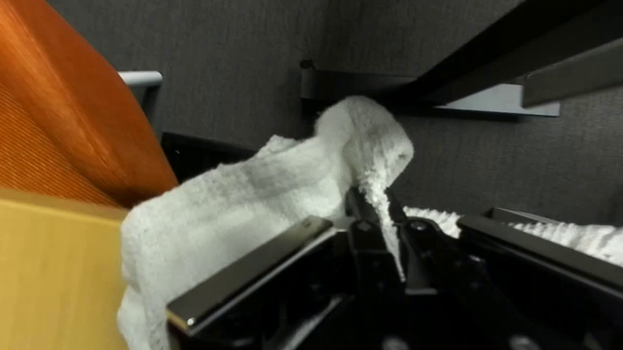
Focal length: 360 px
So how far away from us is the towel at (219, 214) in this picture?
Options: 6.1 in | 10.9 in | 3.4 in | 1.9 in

6.1 in

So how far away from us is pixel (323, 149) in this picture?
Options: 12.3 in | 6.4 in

6.4 in

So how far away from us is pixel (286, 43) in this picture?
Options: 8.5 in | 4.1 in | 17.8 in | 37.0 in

37.0 in

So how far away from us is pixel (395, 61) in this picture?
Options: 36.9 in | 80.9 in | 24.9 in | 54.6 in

36.9 in

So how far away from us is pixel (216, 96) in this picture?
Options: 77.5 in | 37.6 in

37.6 in

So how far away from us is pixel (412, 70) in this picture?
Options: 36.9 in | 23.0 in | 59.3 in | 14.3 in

36.9 in

